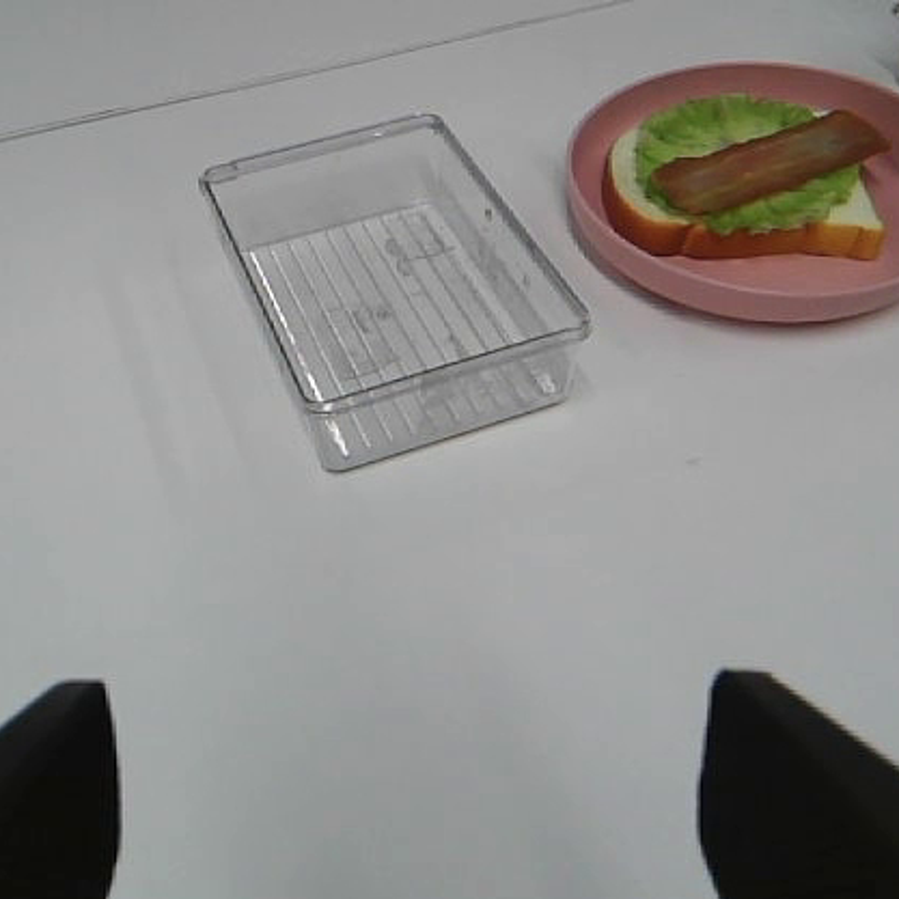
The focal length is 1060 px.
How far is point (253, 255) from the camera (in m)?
0.582
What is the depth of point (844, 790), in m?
0.090
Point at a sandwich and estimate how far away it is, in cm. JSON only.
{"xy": [753, 177], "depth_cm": 55.2}
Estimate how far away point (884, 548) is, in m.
0.436
